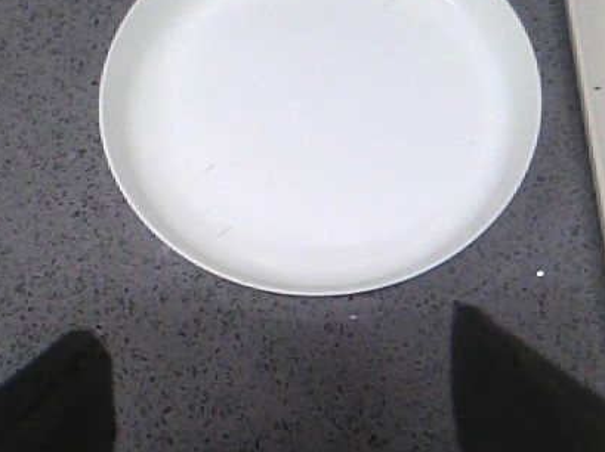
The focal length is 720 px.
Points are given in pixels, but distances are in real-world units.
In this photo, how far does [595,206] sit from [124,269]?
0.20 metres

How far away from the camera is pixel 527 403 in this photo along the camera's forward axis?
0.309ft

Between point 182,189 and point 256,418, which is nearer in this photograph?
point 256,418

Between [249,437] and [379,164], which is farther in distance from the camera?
[379,164]

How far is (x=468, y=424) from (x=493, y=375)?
0.01 metres

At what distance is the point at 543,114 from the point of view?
1.052 ft

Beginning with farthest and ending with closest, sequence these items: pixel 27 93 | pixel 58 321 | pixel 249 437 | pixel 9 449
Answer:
1. pixel 27 93
2. pixel 58 321
3. pixel 249 437
4. pixel 9 449

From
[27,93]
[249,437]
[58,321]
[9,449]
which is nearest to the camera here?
[9,449]

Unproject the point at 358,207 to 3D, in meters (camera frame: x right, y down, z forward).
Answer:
(0.024, -0.008, 0.305)

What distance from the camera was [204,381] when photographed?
0.28m

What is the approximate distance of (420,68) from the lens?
1.078 feet

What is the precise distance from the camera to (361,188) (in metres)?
0.31

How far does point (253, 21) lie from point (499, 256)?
0.16 metres

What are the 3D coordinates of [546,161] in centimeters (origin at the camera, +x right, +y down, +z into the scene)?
(10.3, -2.7, 31.2)

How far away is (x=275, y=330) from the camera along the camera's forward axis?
288mm

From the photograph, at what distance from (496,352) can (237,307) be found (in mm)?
196

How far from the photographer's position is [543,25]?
0.34 m

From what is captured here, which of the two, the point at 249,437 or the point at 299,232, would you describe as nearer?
the point at 249,437

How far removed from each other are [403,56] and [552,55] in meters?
0.07

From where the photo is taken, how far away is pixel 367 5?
1.125ft

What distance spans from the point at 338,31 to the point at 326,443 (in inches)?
7.30

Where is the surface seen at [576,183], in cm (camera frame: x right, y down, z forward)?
(11.4, -1.8, 30.8)

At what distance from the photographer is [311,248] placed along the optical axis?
29.8 centimetres
